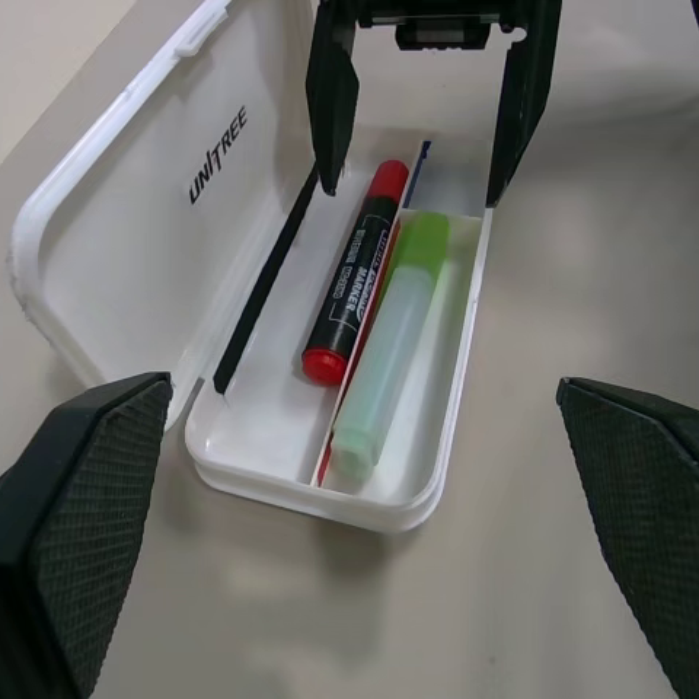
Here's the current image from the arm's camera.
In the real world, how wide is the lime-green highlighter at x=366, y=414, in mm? 17 mm
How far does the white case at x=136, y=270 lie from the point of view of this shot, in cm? 16.3 cm
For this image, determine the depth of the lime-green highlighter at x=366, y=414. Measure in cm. 18.3 cm
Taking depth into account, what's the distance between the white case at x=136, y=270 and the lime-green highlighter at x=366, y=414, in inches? 3.2 in
